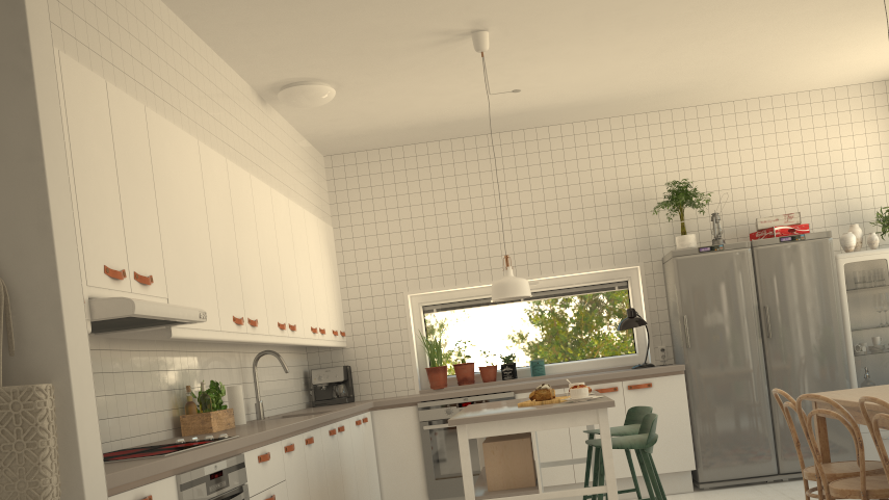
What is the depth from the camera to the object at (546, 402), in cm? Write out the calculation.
Edges: (517, 405), (568, 399)
Physical size across the line of sight ≈ 27.5 cm
Size in pixels = √((568 − 517)² + (405 − 399)²) = 51 px
Focal length ≈ 920 px
Depth = focal length × physical size / size in pixels = 920 × 27.5 / 51 = 496.1 cm
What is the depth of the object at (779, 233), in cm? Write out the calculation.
Edges: (749, 235), (809, 228)
Physical size across the line of sight ≈ 44.8 cm
Size in pixels = √((809 − 749)² + (235 − 228)²) = 60 px
Depth = focal length × physical size / size in pixels = 920 × 44.8 / 60 = 686.9 cm
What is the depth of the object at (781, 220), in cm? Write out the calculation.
Edges: (756, 223), (800, 217)
Physical size across the line of sight ≈ 33.6 cm
Size in pixels = √((800 − 756)² + (223 − 217)²) = 44 px
Depth = focal length × physical size / size in pixels = 920 × 33.6 / 44 = 702.5 cm
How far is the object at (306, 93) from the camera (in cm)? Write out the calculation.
Edges: (277, 94), (335, 94)
Physical size across the line of sight ≈ 35.6 cm
Size in pixels = 335 − 277 = 58 px
Depth = focal length × physical size / size in pixels = 920 × 35.6 / 58 = 564.7 cm
